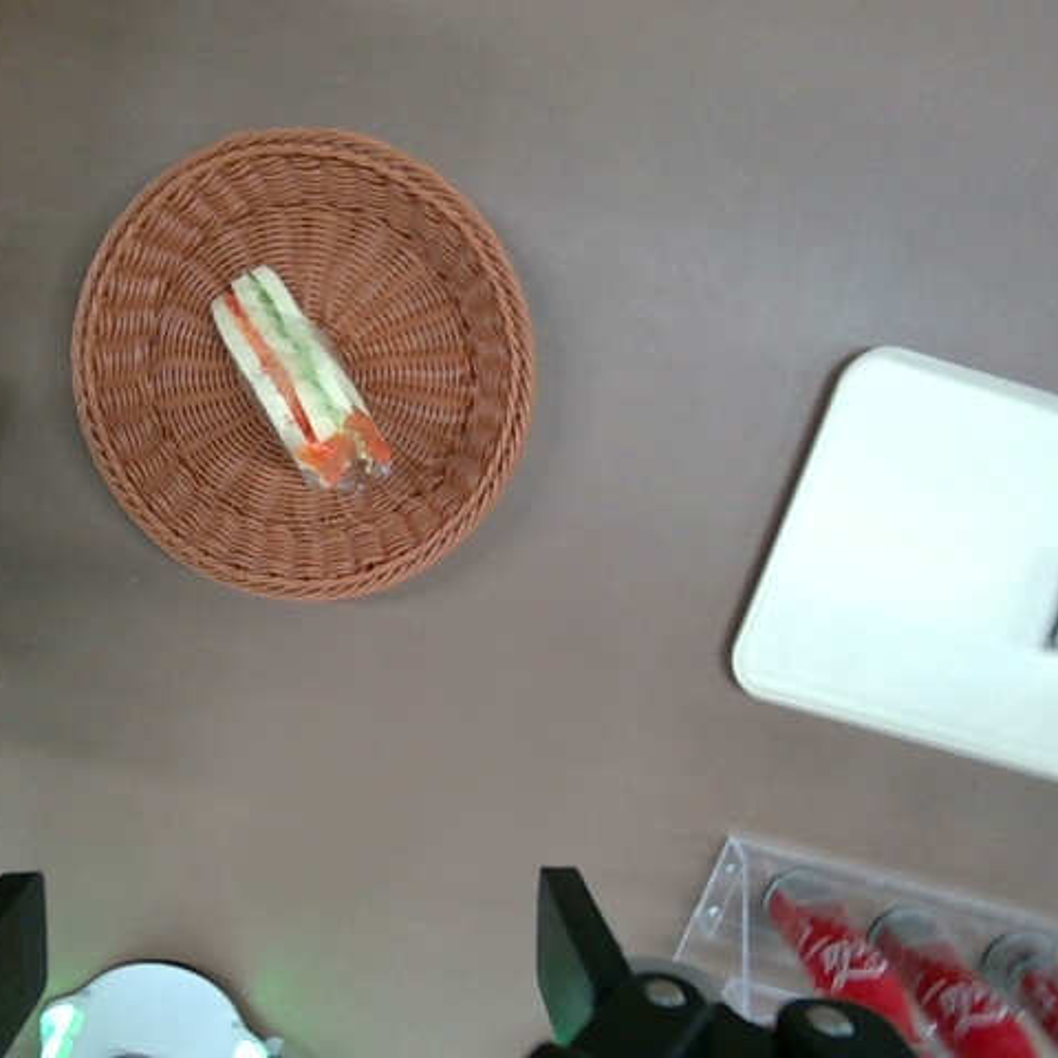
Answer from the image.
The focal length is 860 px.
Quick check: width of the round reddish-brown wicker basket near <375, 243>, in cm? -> 28.8 cm wide.
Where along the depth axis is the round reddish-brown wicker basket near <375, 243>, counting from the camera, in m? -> About 0.556 m.
